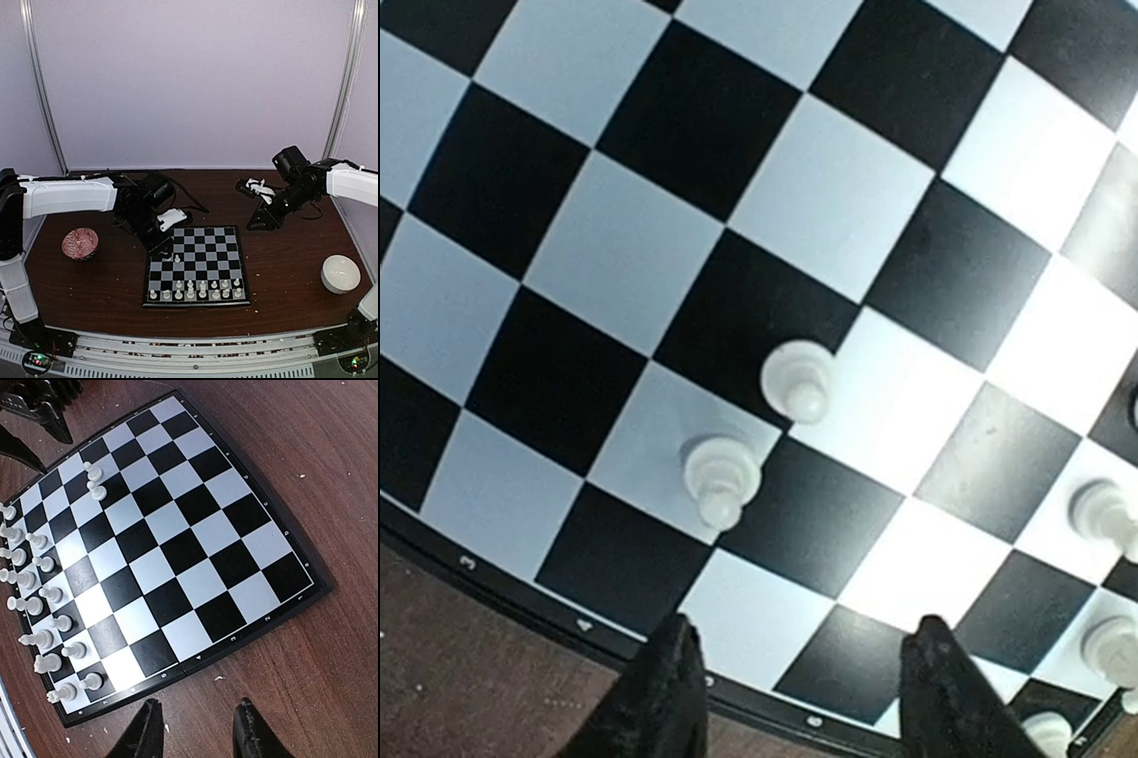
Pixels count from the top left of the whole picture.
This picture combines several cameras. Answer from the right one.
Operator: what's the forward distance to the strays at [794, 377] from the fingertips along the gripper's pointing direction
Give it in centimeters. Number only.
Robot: 5.3
